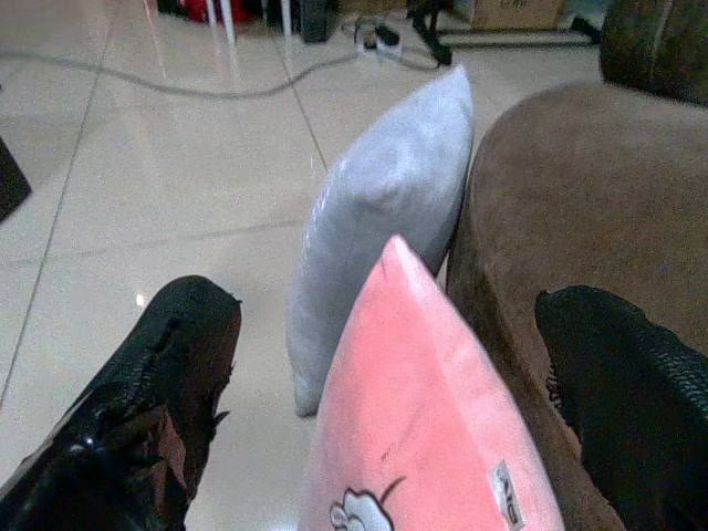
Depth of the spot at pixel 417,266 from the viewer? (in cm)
approx. 32.4 cm
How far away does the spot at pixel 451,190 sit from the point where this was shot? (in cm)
approx. 39.7 cm
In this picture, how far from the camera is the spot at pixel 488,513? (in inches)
approx. 7.7 in
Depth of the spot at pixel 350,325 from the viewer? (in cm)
approx. 32.3 cm
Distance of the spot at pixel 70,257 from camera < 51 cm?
no
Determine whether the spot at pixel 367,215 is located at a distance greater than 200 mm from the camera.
yes
